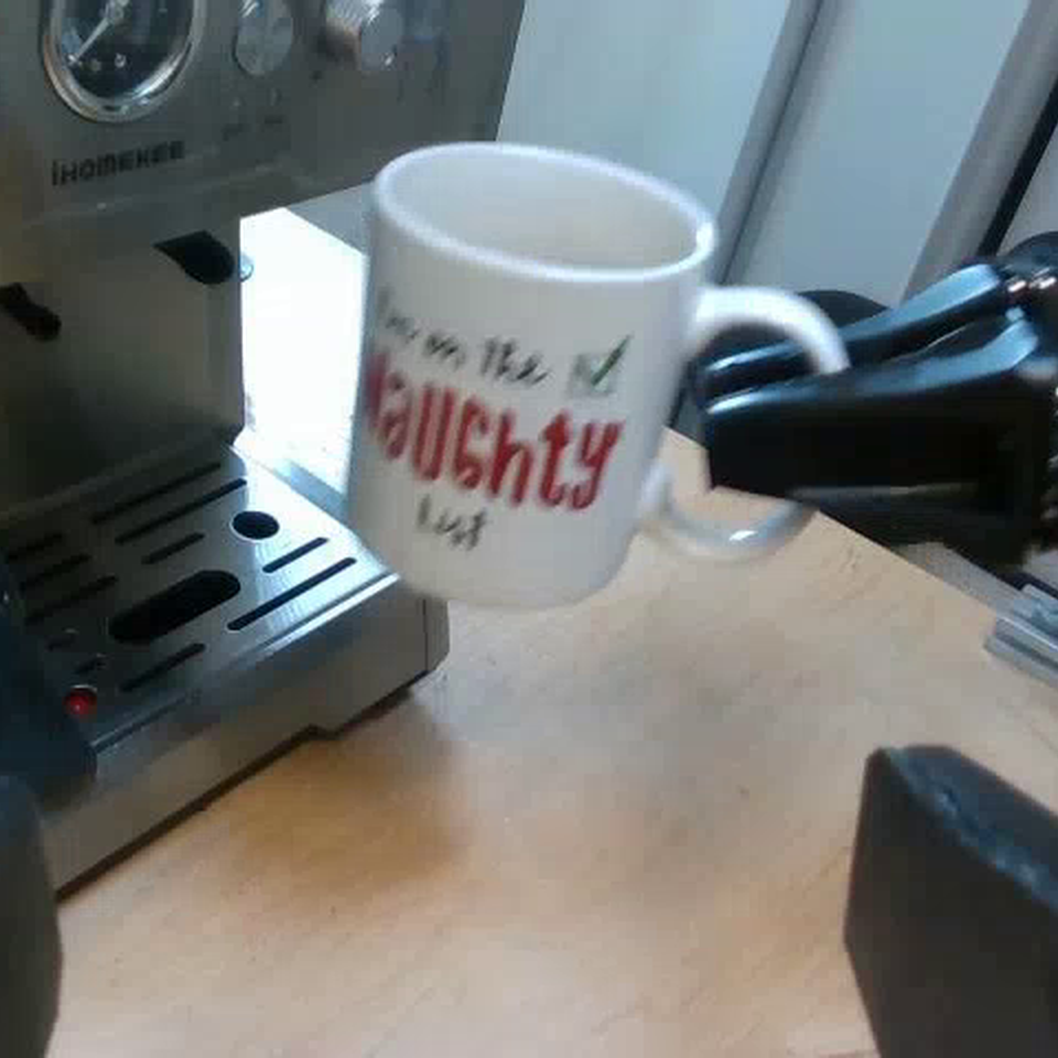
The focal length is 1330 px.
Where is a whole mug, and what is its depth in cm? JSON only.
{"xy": [541, 303], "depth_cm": 28.7}
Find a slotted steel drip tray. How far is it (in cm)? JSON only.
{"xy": [228, 618], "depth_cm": 48.4}
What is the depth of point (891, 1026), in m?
0.112
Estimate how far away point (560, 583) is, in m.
0.341
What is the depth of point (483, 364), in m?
0.299
